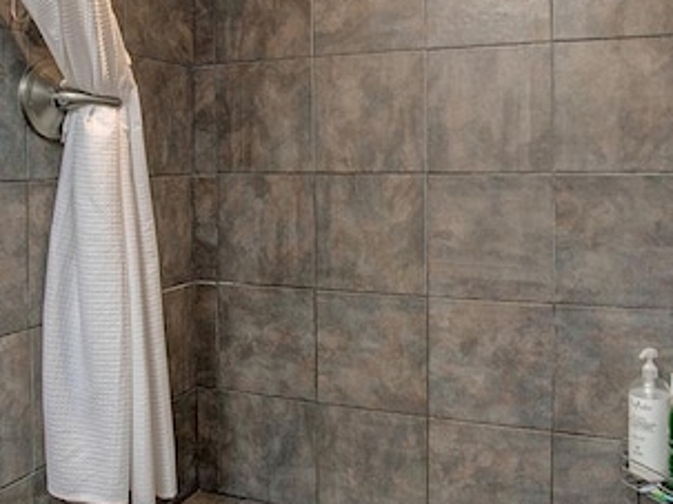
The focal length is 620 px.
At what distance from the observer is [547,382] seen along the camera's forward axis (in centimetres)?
159

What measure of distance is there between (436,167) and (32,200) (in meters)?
0.97

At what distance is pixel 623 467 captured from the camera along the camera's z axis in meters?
1.55

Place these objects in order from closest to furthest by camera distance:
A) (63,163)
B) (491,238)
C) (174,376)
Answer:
(63,163) < (491,238) < (174,376)

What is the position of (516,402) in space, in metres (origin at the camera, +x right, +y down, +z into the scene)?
(0.47, 0.38, 1.63)

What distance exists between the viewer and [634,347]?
151 centimetres

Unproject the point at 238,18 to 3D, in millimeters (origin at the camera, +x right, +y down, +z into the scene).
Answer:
(-288, -702, 1807)

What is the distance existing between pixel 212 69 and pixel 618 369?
140 centimetres

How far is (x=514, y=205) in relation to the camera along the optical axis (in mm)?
1568

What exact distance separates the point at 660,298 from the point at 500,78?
2.18ft

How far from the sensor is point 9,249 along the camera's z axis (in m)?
1.38

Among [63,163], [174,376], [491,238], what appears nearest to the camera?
[63,163]

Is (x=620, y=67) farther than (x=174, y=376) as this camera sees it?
No

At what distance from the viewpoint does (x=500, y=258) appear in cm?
160

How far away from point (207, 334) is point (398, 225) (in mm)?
703

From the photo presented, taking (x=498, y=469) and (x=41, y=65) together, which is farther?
(x=498, y=469)

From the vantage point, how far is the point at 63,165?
1.35 m

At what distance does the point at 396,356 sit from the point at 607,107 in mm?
857

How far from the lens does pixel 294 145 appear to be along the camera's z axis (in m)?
1.78

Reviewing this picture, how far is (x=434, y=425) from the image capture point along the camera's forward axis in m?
1.73

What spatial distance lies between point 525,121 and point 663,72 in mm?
339

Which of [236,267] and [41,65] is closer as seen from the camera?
[41,65]

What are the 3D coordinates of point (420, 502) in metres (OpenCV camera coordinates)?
(0.24, 0.67, 1.78)
